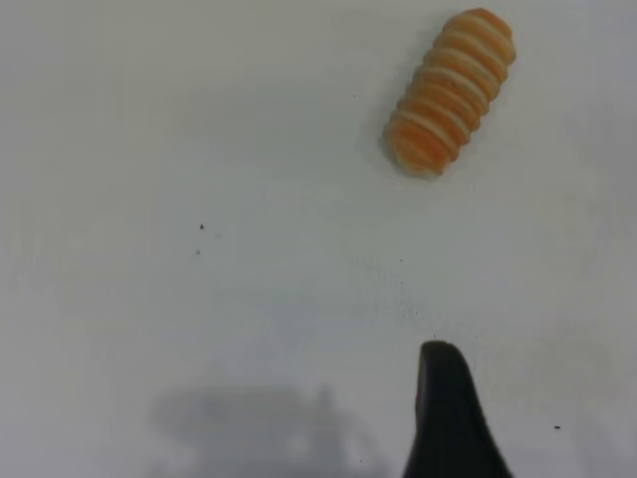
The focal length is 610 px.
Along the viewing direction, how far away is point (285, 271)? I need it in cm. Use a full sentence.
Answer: Seen from the camera, point (285, 271) lies at a depth of 46.4 cm.
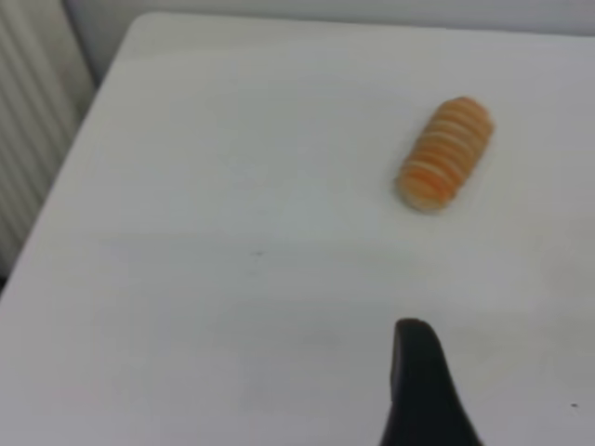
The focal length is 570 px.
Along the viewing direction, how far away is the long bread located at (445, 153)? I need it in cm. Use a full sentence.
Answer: Seen from the camera, the long bread located at (445, 153) lies at a depth of 56.0 cm.
